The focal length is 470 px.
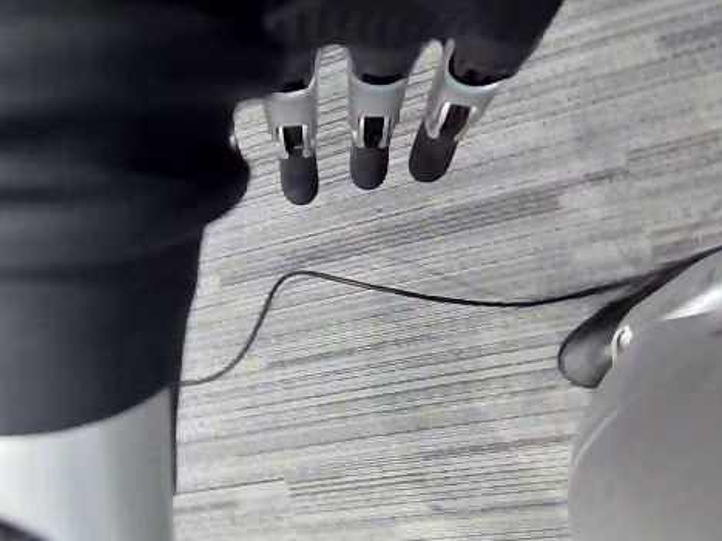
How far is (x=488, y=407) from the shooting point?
59.9 centimetres

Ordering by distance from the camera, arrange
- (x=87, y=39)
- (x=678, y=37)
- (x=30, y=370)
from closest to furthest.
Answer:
(x=87, y=39)
(x=30, y=370)
(x=678, y=37)

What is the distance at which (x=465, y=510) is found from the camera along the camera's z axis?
586mm

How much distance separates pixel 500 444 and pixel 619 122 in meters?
0.395

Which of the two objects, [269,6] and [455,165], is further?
[455,165]

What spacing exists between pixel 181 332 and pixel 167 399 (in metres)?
0.024

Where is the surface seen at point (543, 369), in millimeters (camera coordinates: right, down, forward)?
(217, 119, 591)

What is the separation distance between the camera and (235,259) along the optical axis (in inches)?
24.91

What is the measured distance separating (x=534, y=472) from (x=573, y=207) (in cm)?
31.7

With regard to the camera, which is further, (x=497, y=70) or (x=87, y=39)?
(x=497, y=70)

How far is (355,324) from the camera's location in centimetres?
62.1

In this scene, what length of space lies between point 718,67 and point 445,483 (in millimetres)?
556

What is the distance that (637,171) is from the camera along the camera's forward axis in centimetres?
56.6

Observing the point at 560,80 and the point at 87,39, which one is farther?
the point at 560,80

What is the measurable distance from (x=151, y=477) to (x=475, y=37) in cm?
9.2

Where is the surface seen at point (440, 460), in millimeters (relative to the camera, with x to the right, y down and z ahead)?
(98, 238, 595)

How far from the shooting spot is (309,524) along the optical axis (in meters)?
0.612

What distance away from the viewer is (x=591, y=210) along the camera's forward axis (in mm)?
575

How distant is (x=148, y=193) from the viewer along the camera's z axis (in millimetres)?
46

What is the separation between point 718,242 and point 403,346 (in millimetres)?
364

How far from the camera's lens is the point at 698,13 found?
55.9 centimetres

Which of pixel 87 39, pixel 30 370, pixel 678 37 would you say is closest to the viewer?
pixel 87 39

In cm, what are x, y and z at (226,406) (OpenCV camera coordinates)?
(-19.0, 19.1, 63.6)
